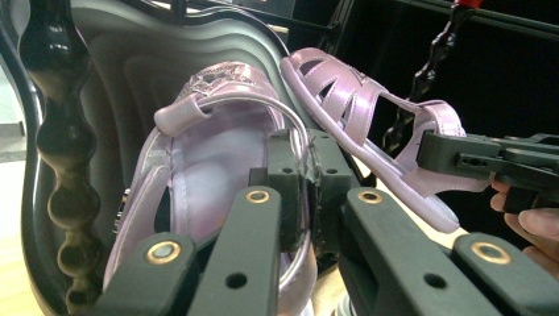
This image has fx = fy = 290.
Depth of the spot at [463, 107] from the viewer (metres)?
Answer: 1.075 metres
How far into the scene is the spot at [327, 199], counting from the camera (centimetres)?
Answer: 8.5 centimetres
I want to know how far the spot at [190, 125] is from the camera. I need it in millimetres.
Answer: 126 millimetres
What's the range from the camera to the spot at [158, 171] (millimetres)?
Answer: 120 millimetres
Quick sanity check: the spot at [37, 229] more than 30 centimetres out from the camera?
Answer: No
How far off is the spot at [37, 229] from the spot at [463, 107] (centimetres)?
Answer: 126.0 centimetres
